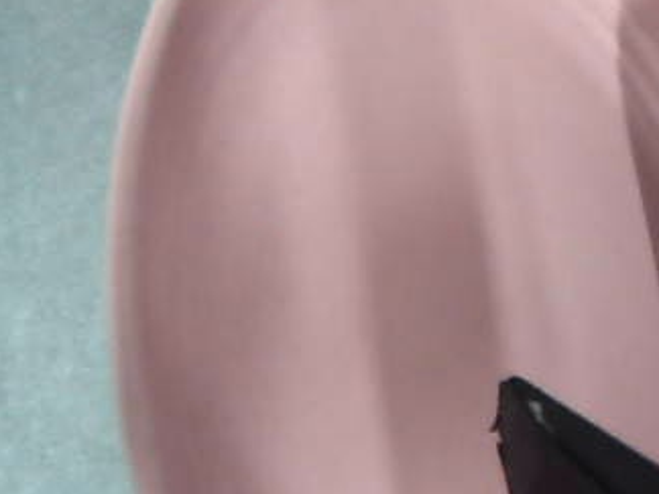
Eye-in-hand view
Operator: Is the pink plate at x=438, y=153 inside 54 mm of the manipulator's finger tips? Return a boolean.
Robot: false
